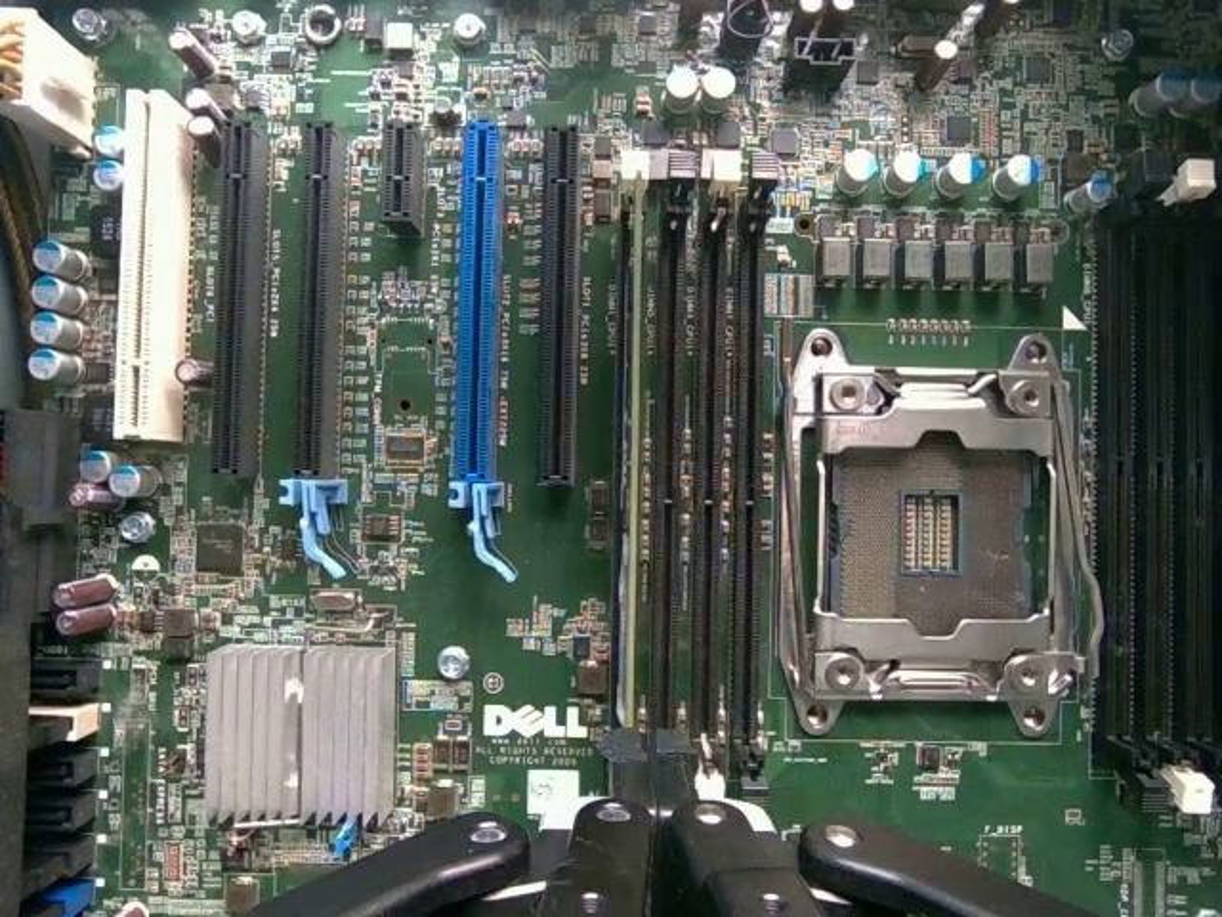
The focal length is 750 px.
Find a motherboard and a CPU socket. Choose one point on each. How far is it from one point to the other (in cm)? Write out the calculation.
Motherboard: at (541, 381), depth ≈ 19.3 cm
CPU socket: at (923, 488), depth ≈ 19.2 cm
Offset in the image plane ≈ 10.2 cm
Depth offset = 19.3 - 19.2 = 0.1 cm
Straight-line distance = √(offset in the image plane² + depth offset²) = √(10.2² + 0.1²) = 10.2 cm
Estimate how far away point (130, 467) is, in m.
0.187
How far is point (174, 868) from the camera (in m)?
0.192
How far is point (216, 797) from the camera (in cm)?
18.4
